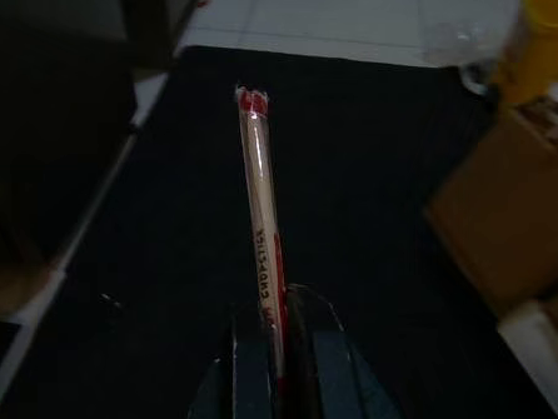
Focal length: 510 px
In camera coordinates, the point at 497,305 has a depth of 82.5cm.
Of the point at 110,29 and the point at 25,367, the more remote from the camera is the point at 110,29.
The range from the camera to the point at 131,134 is 122.3cm.
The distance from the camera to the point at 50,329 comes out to 85.9cm.
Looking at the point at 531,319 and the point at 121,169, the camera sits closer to the point at 531,319.
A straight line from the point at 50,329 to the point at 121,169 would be 41.6cm long.
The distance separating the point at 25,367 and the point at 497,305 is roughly 77.2cm.
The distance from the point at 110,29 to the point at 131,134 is 26.3cm.
